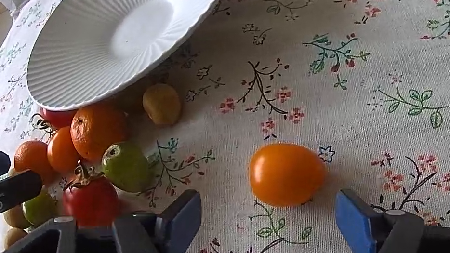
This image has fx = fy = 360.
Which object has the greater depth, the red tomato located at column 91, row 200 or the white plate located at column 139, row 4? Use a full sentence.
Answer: When the red tomato located at column 91, row 200 and the white plate located at column 139, row 4 are compared by camera distance, the farther is the white plate.
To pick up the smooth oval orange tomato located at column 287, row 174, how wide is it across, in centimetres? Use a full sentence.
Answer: The smooth oval orange tomato located at column 287, row 174 is roughly 3.7 cm across.
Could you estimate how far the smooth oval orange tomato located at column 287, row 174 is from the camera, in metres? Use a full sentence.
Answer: The camera sees the smooth oval orange tomato located at column 287, row 174 at a depth of 0.166 m.
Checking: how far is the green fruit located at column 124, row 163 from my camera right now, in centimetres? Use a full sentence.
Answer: The z-distance from the camera to the green fruit located at column 124, row 163 is 19.4 cm.
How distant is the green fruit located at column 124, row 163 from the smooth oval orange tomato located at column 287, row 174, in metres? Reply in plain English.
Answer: Straight-line distance, the smooth oval orange tomato located at column 287, row 174 to the green fruit located at column 124, row 163: 0.096 m.
